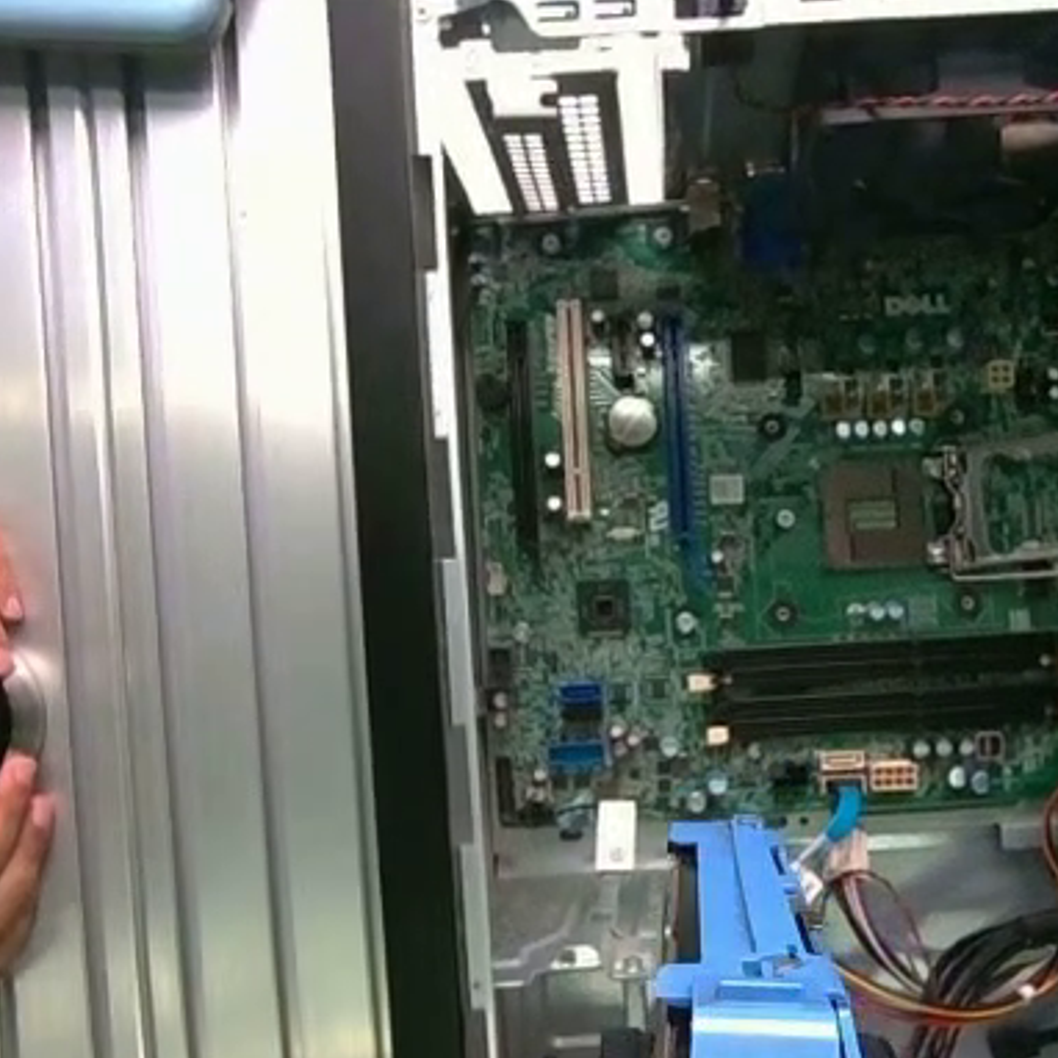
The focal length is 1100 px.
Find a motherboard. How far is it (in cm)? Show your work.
Position in the image: (796, 510)
Edges: (788, 274), (801, 809)
Size in the image = √((801 − 788)² + (809 − 274)²) = 535 px
True size ≈ 21.4 cm
Distance from the camera = focal length × true size ÷ size in the image = 1100 × 21.4 ÷ 535 = 44.0 cm
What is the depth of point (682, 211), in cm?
43.6
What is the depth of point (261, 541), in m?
0.458
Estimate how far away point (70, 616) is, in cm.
45.8
